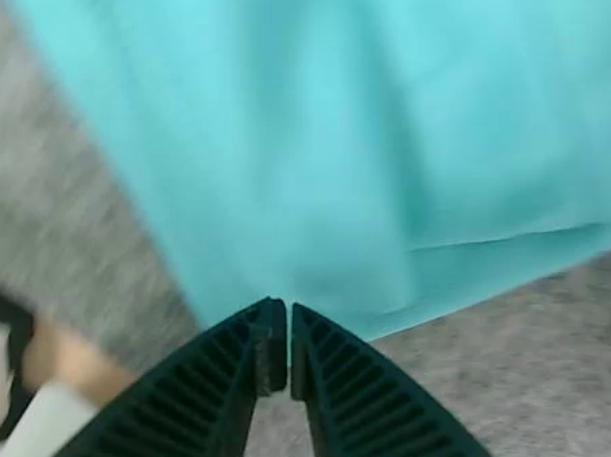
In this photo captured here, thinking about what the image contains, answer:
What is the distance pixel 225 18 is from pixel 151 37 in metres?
0.02

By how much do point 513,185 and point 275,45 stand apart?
0.06 metres

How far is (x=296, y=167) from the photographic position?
0.14m

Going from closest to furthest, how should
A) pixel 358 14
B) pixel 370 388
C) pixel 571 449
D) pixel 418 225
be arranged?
1. pixel 370 388
2. pixel 358 14
3. pixel 418 225
4. pixel 571 449

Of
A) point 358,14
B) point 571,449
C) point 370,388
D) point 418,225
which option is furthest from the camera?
point 571,449

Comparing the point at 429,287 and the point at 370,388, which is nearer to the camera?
the point at 370,388

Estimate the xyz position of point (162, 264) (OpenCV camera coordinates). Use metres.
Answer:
(-0.036, 0.009, 0.155)

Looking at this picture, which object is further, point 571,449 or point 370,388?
point 571,449

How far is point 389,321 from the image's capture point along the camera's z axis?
159 mm

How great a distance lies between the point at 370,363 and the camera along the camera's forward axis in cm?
11.0

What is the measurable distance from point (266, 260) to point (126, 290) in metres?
0.04

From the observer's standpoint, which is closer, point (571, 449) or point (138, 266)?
point (138, 266)

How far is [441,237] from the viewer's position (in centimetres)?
14.8

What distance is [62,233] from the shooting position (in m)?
0.15

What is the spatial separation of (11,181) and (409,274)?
0.10 m

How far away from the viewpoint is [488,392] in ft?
0.56

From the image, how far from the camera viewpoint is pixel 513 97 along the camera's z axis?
5.17 inches

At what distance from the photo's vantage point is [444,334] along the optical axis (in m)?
0.16

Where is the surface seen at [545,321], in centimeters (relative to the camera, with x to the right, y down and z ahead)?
(6.3, 2.4, 15.8)

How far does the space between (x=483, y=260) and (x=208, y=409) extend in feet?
0.27

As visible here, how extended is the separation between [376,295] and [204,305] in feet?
0.15

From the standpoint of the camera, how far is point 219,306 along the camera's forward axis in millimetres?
160

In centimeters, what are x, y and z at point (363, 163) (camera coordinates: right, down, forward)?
(1.3, -1.5, 14.0)
